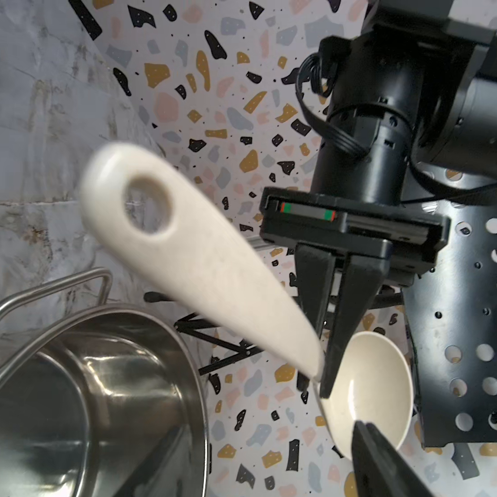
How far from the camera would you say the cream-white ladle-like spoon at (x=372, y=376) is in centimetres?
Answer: Around 22.0 cm.
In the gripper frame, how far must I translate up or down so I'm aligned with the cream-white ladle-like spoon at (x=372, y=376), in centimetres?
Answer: 7.7 cm down.
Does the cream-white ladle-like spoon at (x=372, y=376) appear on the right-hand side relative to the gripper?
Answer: Yep.
